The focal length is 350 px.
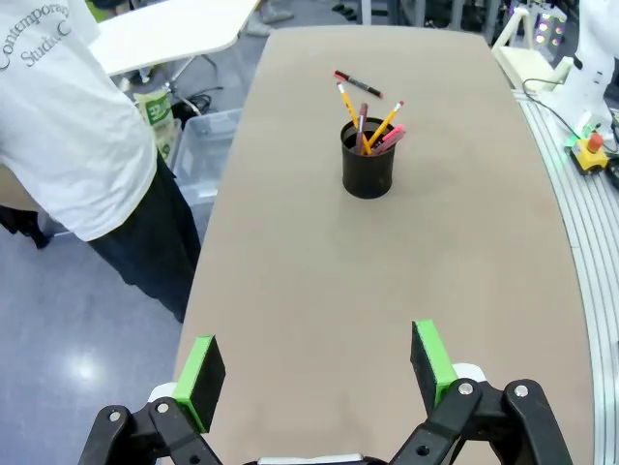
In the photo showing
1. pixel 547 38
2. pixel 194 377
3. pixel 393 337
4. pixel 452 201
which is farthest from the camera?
pixel 547 38

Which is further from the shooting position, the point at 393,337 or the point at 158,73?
the point at 158,73

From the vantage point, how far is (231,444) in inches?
15.28

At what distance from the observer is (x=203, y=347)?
0.131 meters

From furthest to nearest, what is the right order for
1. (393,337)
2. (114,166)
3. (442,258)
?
(114,166)
(442,258)
(393,337)

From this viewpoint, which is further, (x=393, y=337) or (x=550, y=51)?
(x=550, y=51)

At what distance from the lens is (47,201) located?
59.1 centimetres

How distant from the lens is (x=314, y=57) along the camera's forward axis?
776 mm

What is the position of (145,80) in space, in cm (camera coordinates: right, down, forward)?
(-123.0, -114.7, 217.8)

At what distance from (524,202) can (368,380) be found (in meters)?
0.391

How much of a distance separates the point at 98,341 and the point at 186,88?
73.91 inches

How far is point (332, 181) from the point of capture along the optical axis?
578mm

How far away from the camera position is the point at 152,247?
0.822 meters

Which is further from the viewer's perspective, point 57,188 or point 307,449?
point 57,188

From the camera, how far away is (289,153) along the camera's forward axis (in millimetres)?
618

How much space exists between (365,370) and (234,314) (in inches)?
7.67

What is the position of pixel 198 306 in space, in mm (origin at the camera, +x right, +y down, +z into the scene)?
(-169, 99, 488)

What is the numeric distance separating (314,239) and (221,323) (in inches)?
7.25

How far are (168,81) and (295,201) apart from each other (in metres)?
2.048

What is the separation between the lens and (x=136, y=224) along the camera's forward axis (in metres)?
0.754

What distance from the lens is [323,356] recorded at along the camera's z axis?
0.438 m

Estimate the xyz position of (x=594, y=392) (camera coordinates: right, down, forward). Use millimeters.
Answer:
(533, 293, 465)

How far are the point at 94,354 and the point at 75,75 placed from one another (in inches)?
54.15
